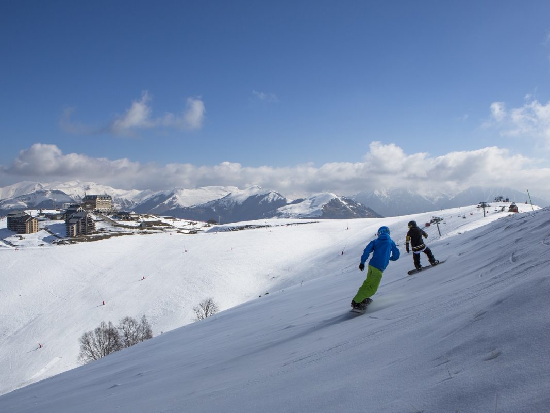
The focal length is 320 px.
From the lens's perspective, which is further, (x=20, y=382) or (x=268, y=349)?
(x=20, y=382)

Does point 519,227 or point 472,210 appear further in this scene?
point 472,210

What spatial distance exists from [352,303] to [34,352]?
41268mm

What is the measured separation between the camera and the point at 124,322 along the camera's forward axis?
36952 millimetres

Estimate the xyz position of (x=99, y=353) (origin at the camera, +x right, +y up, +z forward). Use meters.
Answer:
(-18.73, -15.67, 33.58)

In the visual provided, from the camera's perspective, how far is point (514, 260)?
6.69 m

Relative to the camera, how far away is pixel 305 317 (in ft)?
28.9

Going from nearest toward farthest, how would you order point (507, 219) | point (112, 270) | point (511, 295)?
point (511, 295) → point (507, 219) → point (112, 270)

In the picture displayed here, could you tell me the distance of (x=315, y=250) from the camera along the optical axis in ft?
197

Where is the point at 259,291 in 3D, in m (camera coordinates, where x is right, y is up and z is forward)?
(-2.30, -11.98, 45.08)

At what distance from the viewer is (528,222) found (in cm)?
1182

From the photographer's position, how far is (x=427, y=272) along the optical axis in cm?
1002

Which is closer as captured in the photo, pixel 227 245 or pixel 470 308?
pixel 470 308

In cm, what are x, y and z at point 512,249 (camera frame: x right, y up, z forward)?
(585, -105, 803)

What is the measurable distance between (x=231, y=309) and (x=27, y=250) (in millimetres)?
66495

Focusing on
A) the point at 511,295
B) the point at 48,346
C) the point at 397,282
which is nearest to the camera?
the point at 511,295

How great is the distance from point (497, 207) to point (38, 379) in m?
69.2

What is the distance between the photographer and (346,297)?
398 inches

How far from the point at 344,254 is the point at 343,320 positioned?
4555 cm

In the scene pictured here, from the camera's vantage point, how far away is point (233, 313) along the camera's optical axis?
1568 centimetres

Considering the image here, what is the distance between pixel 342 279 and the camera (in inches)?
640

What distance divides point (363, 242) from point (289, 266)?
13622 mm

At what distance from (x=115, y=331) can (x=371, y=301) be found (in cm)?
3672
